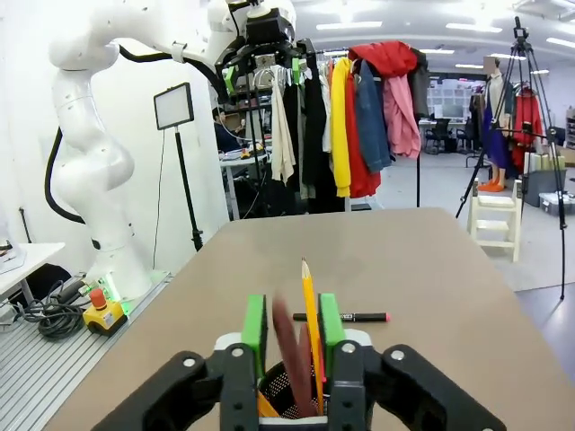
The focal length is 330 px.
The scene depth at the spot at (330, 101) is 1.71 m.
The scene depth at the spot at (442, 71) is 5.01 m.
The scene depth at the spot at (256, 255) is 0.68 m.
The scene depth at the spot at (517, 250) is 2.14 m.
The scene depth at the spot at (477, 206) is 2.25 m.
The scene depth at the spot at (490, 365) is 0.30 m.
